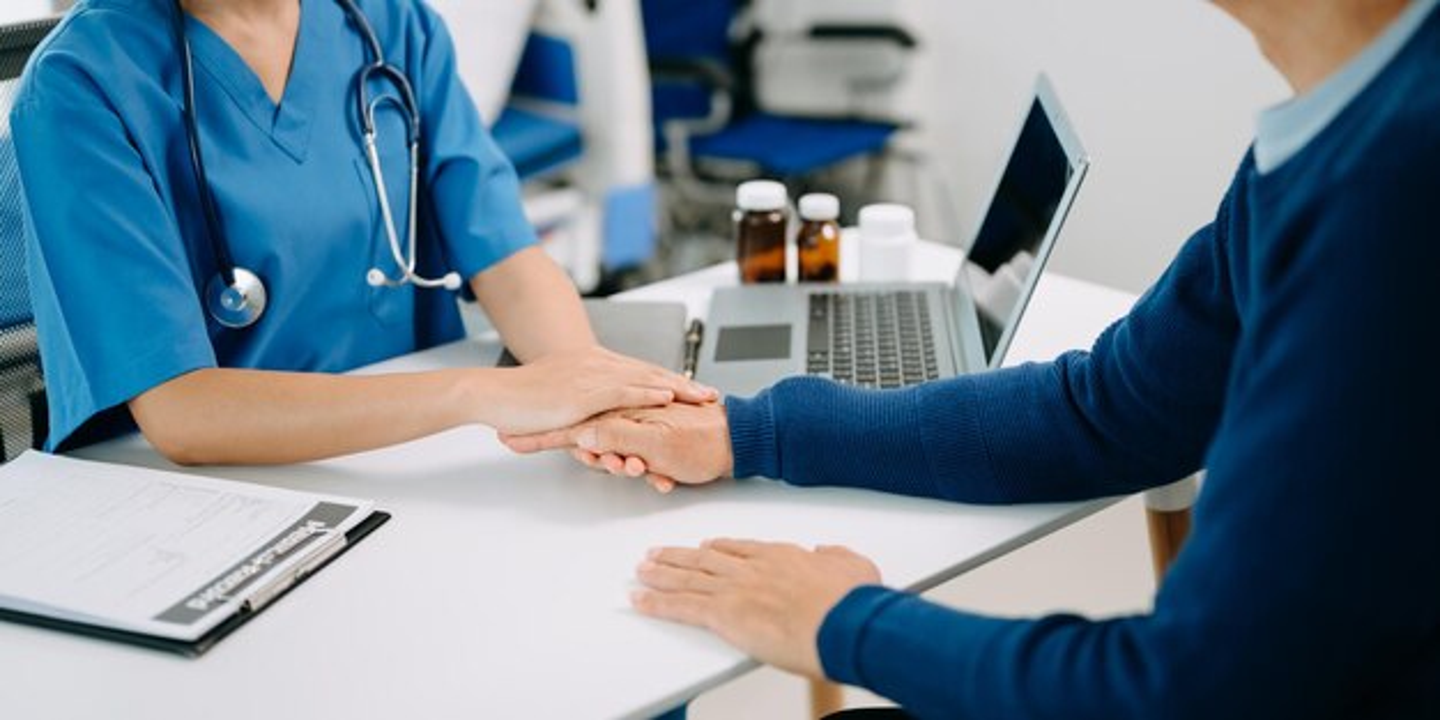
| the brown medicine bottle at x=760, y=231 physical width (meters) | 0.04 |
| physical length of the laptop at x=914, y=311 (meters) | 0.36 |
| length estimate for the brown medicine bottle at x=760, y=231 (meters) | 0.09 |
